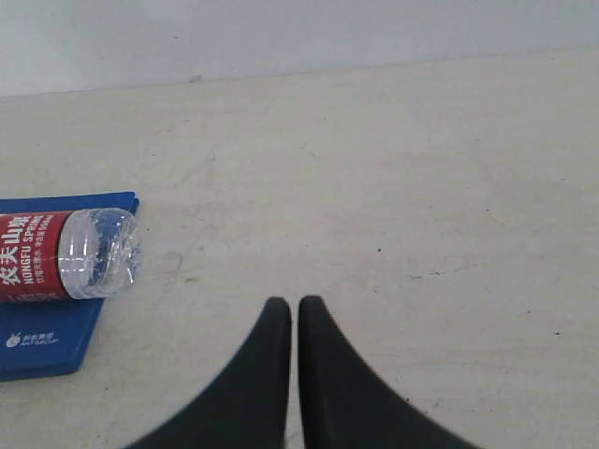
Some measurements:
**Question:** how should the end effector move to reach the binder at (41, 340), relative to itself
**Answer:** 172 mm to the left, then 126 mm down, then 165 mm forward

